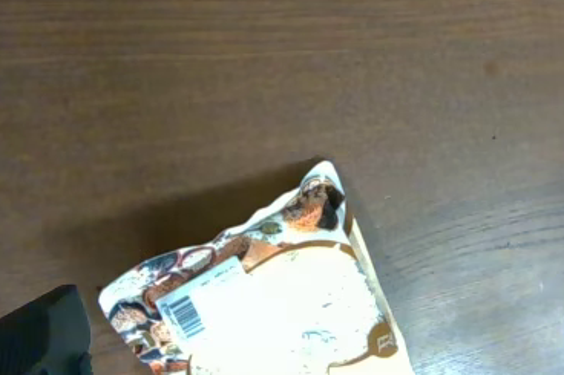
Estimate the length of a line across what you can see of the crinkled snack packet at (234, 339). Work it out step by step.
Physical size ≈ 14.3 cm
Opposite edges: (153, 372), (377, 283)
Size in pixels = √((377 - 153)² + (372 - 283)²) = 241 px
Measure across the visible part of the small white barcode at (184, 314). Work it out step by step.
Physical size ≈ 2.3 cm
Opposite edges: (176, 300), (197, 335)
Size in pixels = √((197 - 176)² + (335 - 300)²) = 41 px
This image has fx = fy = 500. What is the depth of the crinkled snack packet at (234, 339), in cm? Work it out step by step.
Depth = focal length × physical size / size in pixels = 500 × 14.3 / 241 = 29.7 cm
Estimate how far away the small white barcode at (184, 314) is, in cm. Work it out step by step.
Depth = focal length × physical size / size in pixels = 500 × 2.3 / 41 = 28.0 cm
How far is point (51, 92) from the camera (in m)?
0.272
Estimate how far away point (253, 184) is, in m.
0.312
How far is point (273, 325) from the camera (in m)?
0.295
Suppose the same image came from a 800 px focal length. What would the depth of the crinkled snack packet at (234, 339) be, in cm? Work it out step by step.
Depth = focal length × physical size / size in pixels = 800 × 14.3 / 241 = 47.5 cm
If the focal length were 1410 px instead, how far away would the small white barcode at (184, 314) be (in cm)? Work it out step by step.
Depth = focal length × physical size / size in pixels = 1410 × 2.3 / 41 = 79.1 cm
